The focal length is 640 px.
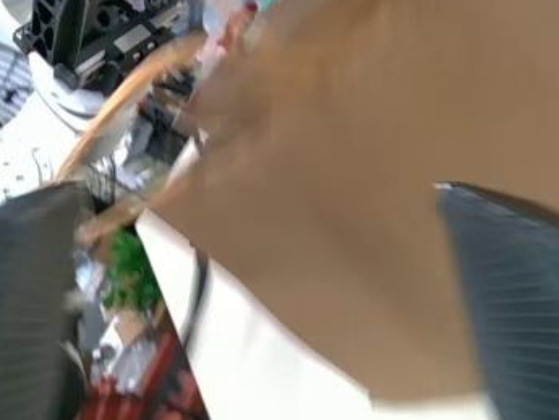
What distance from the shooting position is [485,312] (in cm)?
8.8

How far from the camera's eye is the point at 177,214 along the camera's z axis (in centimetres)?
23.1

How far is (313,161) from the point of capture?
0.615 ft

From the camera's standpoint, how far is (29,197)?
0.089 meters

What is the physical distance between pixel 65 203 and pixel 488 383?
63mm

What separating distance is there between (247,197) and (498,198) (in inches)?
4.81

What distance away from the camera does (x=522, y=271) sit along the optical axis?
0.078 metres

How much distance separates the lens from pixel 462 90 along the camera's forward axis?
155 millimetres

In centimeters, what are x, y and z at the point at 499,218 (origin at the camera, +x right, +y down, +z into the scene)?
(2.9, 0.1, 8.7)

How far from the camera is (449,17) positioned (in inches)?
5.69

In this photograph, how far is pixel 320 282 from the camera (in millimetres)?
234

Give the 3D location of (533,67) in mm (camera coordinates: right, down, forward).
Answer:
(57, -32, 146)

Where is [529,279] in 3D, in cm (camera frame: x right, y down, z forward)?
(2.8, 0.8, 7.7)

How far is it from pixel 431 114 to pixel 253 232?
0.274ft

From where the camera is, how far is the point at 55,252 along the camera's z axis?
3.24 inches

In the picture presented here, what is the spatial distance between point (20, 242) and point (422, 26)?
10.8cm
